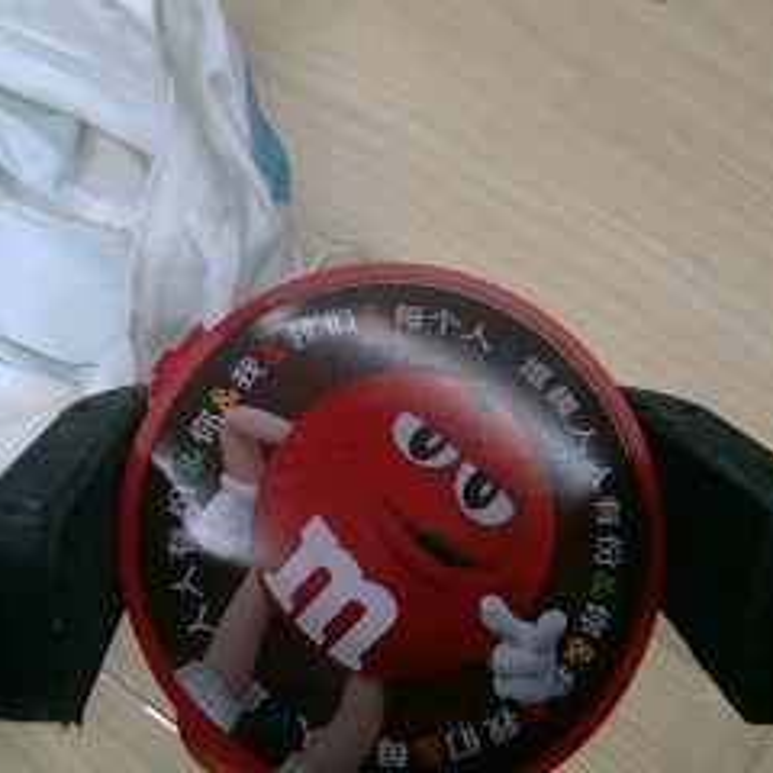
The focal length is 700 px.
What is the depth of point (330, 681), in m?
0.07
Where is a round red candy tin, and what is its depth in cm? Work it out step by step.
Pixel: (391, 539)
Opposite edges: (124, 518), (658, 518)
Apparent size = 658 - 124 = 534 px
Physical size ≈ 5.9 cm
Distance from the camera = focal length · physical size / apparent size = 700 · 5.9 / 534 = 7.7 cm
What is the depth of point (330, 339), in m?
0.08
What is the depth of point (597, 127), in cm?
33.6
